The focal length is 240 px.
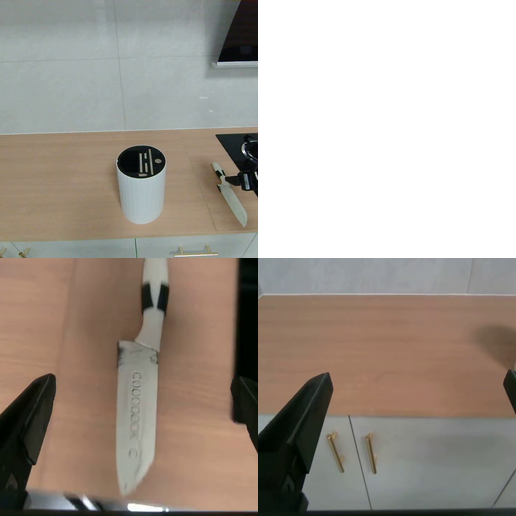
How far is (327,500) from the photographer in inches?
31.60

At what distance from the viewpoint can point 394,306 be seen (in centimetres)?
77.5

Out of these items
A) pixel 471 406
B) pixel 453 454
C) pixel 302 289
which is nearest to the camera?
pixel 471 406

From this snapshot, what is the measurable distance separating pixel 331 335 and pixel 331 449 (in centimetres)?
30.8

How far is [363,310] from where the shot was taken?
757 millimetres

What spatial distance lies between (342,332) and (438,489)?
54.4cm

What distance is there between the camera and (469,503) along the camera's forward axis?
775 mm

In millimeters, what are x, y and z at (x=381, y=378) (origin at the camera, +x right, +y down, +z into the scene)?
(-11, -17, 495)

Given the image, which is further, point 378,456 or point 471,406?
point 378,456

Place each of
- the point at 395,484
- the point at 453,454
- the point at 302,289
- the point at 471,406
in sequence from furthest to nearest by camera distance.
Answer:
1. the point at 302,289
2. the point at 395,484
3. the point at 453,454
4. the point at 471,406

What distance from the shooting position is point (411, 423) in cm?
44.7

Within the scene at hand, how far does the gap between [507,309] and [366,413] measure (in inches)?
24.58

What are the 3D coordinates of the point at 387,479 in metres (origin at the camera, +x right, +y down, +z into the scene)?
(0.001, 0.261, 0.650)

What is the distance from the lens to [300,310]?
78.0 cm

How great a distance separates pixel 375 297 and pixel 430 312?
0.731 feet

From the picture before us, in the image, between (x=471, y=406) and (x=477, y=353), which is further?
(x=477, y=353)

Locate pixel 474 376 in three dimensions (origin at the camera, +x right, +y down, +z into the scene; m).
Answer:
(0.188, -0.024, 0.489)

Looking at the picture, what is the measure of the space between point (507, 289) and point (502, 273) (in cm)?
6.4

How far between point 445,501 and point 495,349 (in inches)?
20.95

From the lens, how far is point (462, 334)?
62.4cm

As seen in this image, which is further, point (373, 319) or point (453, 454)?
point (373, 319)

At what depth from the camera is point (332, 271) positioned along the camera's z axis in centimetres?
82.6

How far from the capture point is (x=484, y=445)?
498 millimetres
